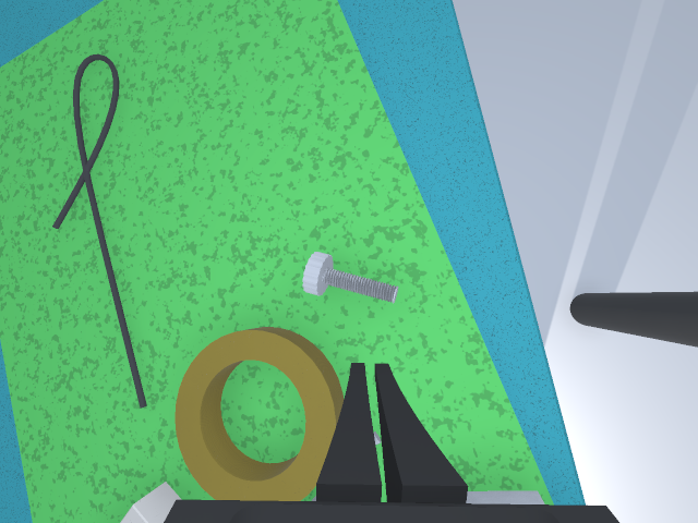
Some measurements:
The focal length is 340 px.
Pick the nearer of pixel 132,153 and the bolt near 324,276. bolt near 324,276
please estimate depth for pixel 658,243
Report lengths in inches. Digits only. 36.1
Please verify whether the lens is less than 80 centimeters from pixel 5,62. yes
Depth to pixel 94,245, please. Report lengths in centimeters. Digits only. 29.6
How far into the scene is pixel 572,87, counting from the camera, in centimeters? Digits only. 100.3
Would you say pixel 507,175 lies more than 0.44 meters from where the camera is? yes
